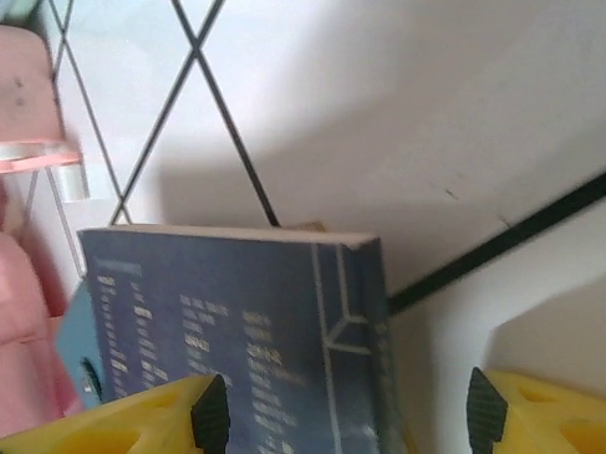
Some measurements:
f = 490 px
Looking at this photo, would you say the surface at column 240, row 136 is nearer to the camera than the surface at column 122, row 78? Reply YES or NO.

YES

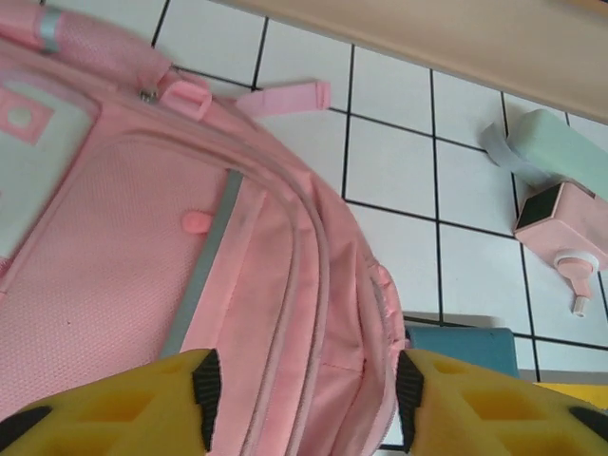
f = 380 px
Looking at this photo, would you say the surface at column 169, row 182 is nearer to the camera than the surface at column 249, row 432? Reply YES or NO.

NO

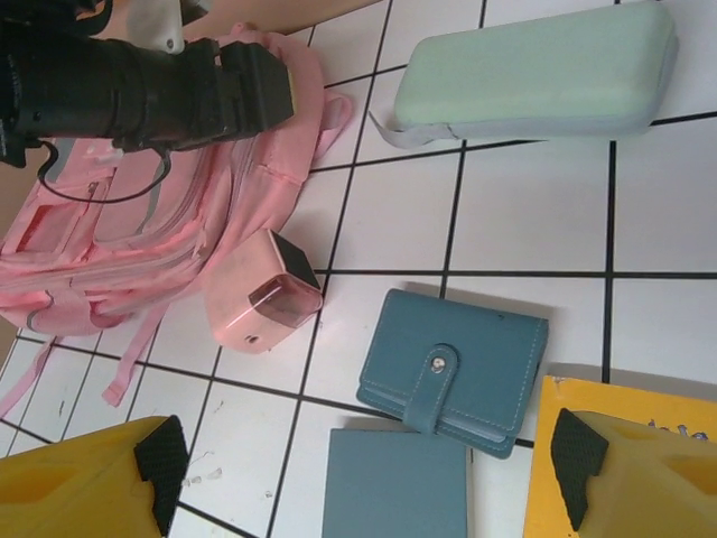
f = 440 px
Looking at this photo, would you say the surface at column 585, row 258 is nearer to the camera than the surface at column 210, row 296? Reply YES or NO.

YES

